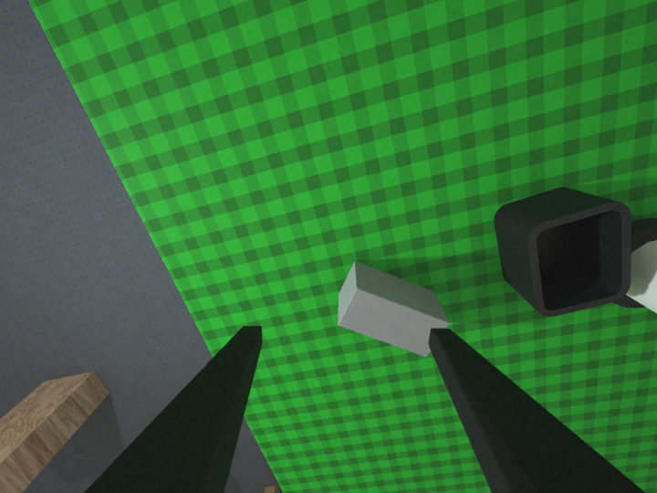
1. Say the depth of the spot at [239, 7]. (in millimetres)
238 mm.
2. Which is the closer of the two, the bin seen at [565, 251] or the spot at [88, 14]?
The spot at [88, 14].
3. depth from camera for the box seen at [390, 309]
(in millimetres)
270 mm.
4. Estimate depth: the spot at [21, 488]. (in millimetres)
1112 mm.
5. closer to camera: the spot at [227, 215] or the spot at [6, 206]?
The spot at [227, 215].
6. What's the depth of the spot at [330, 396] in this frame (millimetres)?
391 mm.
